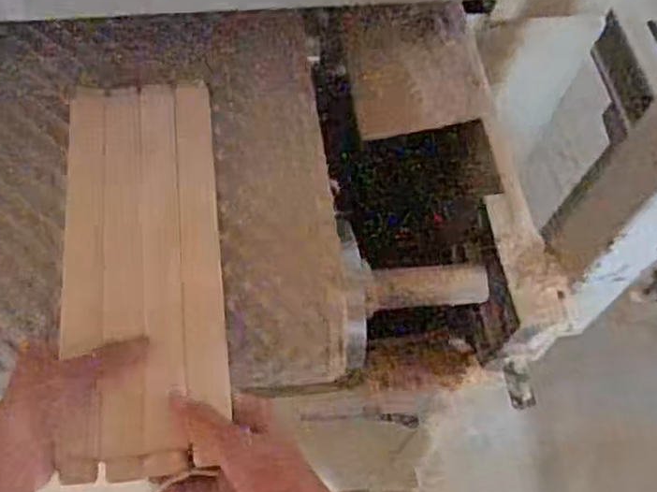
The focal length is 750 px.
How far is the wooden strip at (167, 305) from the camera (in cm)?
59.0
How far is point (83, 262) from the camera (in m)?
0.577
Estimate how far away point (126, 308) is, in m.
0.579
